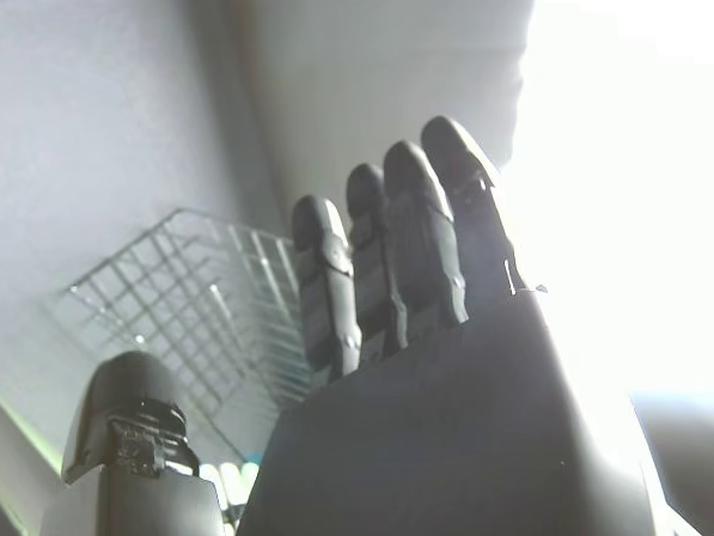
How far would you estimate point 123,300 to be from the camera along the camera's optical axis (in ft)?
1.362

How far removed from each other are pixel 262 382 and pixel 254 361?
5.1 centimetres

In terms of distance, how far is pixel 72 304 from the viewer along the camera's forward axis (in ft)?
1.218

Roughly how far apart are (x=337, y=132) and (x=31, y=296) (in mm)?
338

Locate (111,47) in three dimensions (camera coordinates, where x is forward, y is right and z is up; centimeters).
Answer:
(34.2, -20.2, 18.2)

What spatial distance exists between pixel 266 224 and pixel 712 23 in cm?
49.1

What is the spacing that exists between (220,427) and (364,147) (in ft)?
1.502

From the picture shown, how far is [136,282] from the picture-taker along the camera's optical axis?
16.62 inches

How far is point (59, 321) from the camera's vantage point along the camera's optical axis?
14.38 inches

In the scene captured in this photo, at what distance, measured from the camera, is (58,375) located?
37.7 cm

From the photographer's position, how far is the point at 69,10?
1.019 feet

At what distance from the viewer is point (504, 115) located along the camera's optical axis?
39.1 cm

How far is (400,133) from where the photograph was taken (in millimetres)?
445

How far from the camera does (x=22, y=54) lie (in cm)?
29.2

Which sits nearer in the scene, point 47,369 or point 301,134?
point 47,369

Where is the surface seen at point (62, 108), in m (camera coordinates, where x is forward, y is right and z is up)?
(0.324, -0.230, 0.125)

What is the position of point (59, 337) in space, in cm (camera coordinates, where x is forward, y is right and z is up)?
(36.9, -27.3, -6.5)

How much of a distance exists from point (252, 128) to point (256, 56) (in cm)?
7.7

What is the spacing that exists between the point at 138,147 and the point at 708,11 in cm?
48.5

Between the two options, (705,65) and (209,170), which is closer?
(705,65)

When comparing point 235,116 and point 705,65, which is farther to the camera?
point 235,116
